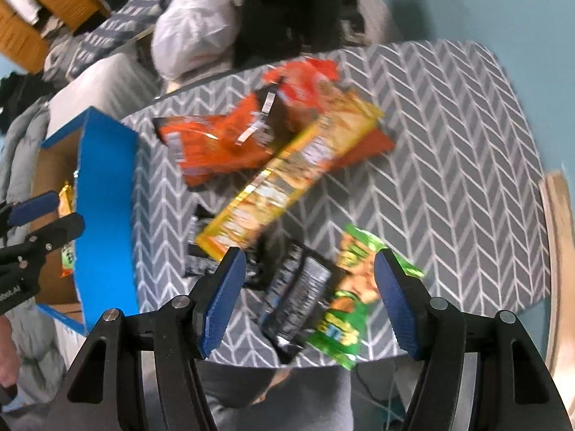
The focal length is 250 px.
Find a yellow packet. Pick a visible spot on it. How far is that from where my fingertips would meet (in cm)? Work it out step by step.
Where the fingertips would meet: at (310, 260), depth ≈ 12.9 cm
Yellow packet: at (311, 154), depth ≈ 22.9 cm
Ahead = object depth - fingertip depth = 22.9 - 12.9 = 10.0 cm
Right of the fingertips ≈ 0.1 cm
Down from the fingertips ≈ -6.9 cm
Straight-line distance = √(ahead² + right² + down²) = √(10.0² + 0.1² + (-6.9)²) = 12.1 cm
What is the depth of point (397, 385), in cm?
69.9
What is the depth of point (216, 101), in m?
0.323
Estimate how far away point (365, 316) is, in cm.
20.5
